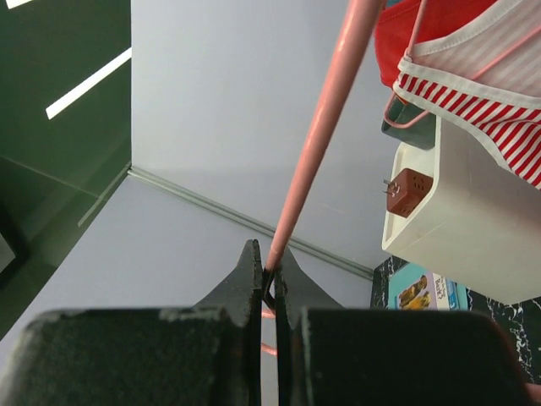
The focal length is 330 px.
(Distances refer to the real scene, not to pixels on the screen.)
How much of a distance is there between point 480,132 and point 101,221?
1.035m

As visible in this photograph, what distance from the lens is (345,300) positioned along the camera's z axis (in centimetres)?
112.5

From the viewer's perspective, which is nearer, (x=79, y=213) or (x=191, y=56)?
(x=191, y=56)

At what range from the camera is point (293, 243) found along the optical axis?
46.26 inches

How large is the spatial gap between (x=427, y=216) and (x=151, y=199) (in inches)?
35.88

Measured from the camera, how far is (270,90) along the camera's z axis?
0.782 metres

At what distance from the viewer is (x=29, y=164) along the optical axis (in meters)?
2.125

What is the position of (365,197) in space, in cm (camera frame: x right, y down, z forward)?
(26.3, -2.6, 94.9)

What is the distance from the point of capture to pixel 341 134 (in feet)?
2.673

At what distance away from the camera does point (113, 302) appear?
2.990 ft

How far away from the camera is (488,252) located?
494 millimetres

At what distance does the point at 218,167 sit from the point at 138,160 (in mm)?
293

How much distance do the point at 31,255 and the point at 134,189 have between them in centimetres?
153.9

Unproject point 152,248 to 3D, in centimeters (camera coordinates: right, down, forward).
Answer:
(-37.9, 13.0, 103.2)

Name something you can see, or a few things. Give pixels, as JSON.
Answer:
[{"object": "hanger", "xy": [325, 128]}]

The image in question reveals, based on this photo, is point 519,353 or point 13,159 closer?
point 519,353

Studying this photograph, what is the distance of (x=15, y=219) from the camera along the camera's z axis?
2081 millimetres

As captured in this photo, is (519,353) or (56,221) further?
(56,221)
